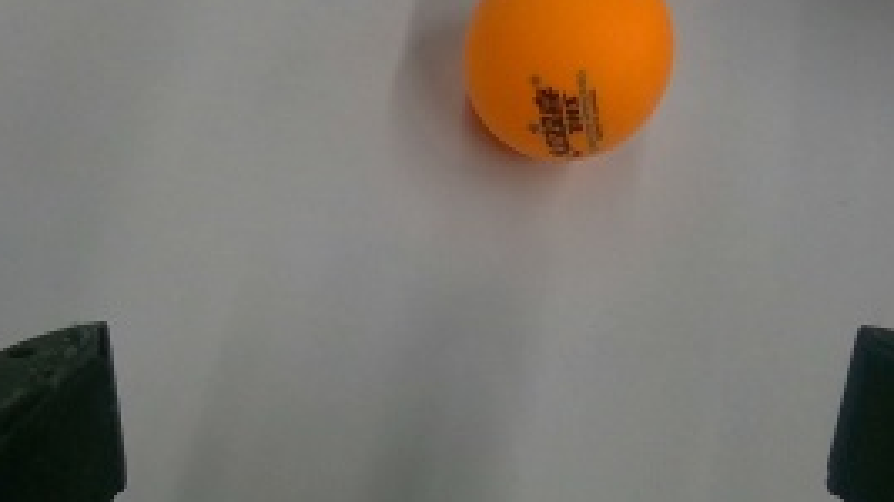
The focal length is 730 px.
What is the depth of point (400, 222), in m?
0.151
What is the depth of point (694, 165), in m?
0.172
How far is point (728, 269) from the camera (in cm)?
16.8
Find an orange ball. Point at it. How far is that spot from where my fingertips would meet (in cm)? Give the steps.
Where the fingertips would meet: at (474, 349), depth ≈ 11.4 cm
Orange ball: at (570, 28), depth ≈ 12.4 cm
Ahead = object depth - fingertip depth = 12.4 - 11.4 = 1.0 cm
Right of the fingertips ≈ 1.8 cm
Down from the fingertips ≈ -5.4 cm
Straight-line distance = sqrt(ahead^2 + right^2 + down^2) = sqrt(1.0^2 + 1.8^2 + (-5.4)^2) = 5.8 cm
